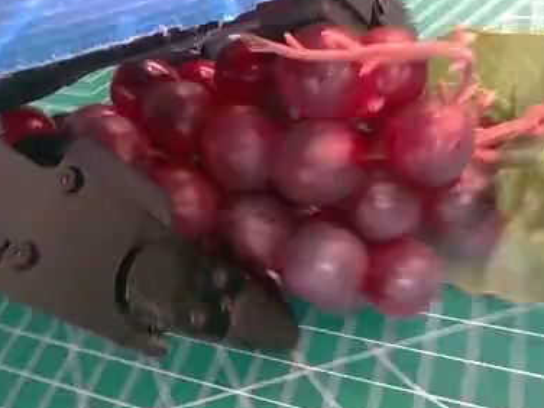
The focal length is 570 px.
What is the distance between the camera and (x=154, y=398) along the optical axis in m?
0.131

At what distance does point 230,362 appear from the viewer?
133 millimetres

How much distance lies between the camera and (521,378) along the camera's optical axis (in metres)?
0.118

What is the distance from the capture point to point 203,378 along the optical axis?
132 mm

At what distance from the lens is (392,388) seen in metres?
0.122

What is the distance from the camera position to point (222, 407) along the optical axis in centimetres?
12.6

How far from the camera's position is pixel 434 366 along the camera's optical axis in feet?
0.403

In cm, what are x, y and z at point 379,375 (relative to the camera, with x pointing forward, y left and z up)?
(12.4, -2.3, -3.7)

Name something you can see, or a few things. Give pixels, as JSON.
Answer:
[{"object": "grapes", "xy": [330, 180]}, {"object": "leaf", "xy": [518, 164]}]

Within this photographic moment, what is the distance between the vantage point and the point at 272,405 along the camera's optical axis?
12.4cm
